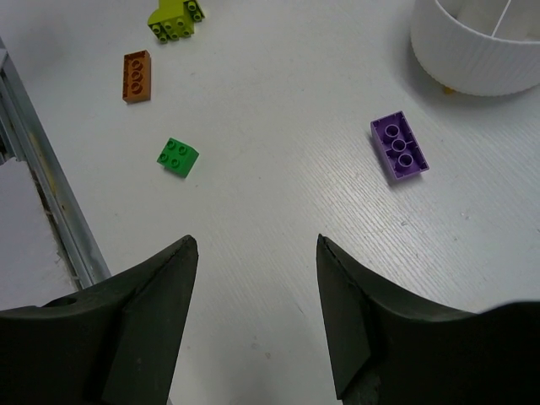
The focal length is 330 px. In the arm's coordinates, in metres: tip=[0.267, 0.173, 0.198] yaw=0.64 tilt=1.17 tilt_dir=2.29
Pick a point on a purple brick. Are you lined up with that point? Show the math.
Purple brick: pixel (394, 139)
Going straight down, the gripper lands at: (298, 274)
Gap right in the picture ≈ 0.097 m
Gap up in the picture ≈ 0.126 m
Picture right, in the arm's axes = (cos(yaw), sin(yaw)) = (cos(0.64), sin(0.64)) = (0.802, 0.597)
Picture up, in the arm's axes = (-sin(yaw), cos(yaw)) = (-0.597, 0.802)
Move = gap right * picture right + gap up * picture up = 0.097 * (0.802, 0.597) + 0.126 * (-0.597, 0.802) = (0.003, 0.159) m
Target = tip + move = (0.267, 0.173) + (0.003, 0.159) = (0.270, 0.332) m
Length of the move = sqrt(0.003^2 + 0.159^2) = 0.159 m
Lined up (within 0.02 m)? 0.159 >= 0.02, so no
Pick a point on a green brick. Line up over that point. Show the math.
Green brick: pixel (179, 156)
Going straight down, the gripper lands at: (298, 274)
Gap right in the picture ≈ -0.127 m
Gap up in the picture ≈ 0.126 m
Picture right, in the arm's axes = (cos(yaw), sin(yaw)) = (cos(0.64), sin(0.64)) = (0.802, 0.597)
Picture up, in the arm's axes = (-sin(yaw), cos(yaw)) = (-0.597, 0.802)
Move = gap right * picture right + gap up * picture up = -0.127 * (0.802, 0.597) + 0.126 * (-0.597, 0.802) = (-0.177, 0.025) m
Target = tip + move = (0.267, 0.173) + (-0.177, 0.025) = (0.090, 0.198) m
Length of the move = sqrt((-0.177)^2 + 0.025^2) = 0.179 m
Lined up already (within 0.02 m)? 0.179 >= 0.02, so no
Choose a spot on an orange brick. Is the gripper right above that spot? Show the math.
Orange brick: pixel (137, 78)
Going straight down, the gripper lands at: (298, 274)
Gap right in the picture ≈ -0.193 m
Gap up in the picture ≈ 0.238 m
Picture right, in the arm's axes = (cos(yaw), sin(yaw)) = (cos(0.64), sin(0.64)) = (0.802, 0.597)
Picture up, in the arm's axes = (-sin(yaw), cos(yaw)) = (-0.597, 0.802)
Move = gap right * picture right + gap up * picture up = -0.193 * (0.802, 0.597) + 0.238 * (-0.597, 0.802) = (-0.297, 0.076) m
Target = tip + move = (0.267, 0.173) + (-0.297, 0.076) = (-0.030, 0.249) m
Length of the move = sqrt((-0.297)^2 + 0.076^2) = 0.307 m
Lined up (within 0.02 m)? 0.307 >= 0.02, so no
